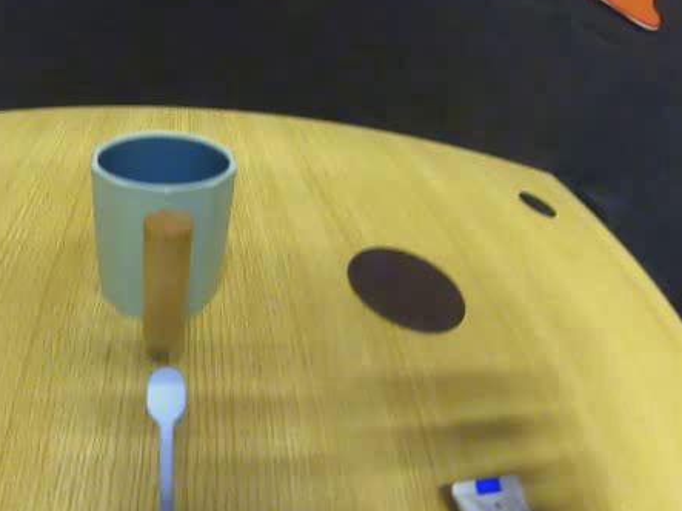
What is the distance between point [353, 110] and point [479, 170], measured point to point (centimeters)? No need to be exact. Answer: ~19 centimeters.
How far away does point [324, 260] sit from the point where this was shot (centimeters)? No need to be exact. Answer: ~37 centimeters.
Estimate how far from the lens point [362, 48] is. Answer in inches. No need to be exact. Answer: ~22 inches.
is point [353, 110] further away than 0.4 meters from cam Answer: Yes.
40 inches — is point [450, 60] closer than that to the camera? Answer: Yes.
